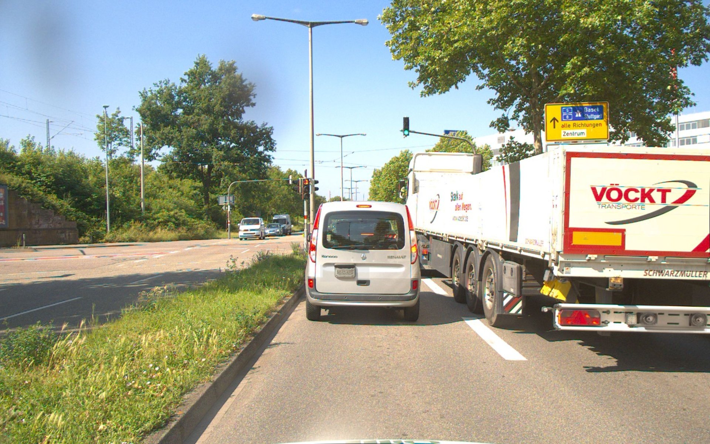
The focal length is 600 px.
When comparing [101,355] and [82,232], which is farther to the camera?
[82,232]

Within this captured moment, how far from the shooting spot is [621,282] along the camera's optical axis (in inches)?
334

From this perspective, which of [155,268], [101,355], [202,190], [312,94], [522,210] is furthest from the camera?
[202,190]

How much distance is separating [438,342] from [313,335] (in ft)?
5.57

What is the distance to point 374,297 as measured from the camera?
8.64m

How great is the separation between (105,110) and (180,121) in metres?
29.7

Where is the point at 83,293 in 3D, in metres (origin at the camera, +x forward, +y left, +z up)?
(14.16, 6.57, -1.70)

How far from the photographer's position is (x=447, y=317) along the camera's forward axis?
9.51 metres

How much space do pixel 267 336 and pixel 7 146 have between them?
5021cm

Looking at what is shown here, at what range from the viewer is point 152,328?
691 cm

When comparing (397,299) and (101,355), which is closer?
(101,355)

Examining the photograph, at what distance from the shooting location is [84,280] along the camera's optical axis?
58.2 feet

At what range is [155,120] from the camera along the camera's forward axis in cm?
7258

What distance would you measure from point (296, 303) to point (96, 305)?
3996 millimetres

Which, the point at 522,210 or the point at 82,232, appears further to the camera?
the point at 82,232

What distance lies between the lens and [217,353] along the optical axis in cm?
586

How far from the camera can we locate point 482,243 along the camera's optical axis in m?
9.33

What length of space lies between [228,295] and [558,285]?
5.27 metres

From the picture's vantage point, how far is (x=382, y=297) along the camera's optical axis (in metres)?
8.62

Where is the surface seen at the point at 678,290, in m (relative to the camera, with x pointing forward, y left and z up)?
(7.46, -3.97, -0.86)

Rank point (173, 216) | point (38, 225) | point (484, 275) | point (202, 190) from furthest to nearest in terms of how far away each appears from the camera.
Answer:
point (202, 190), point (173, 216), point (38, 225), point (484, 275)

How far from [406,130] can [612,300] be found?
747 inches

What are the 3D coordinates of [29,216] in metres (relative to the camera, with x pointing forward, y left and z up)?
(43.26, 24.05, 0.12)
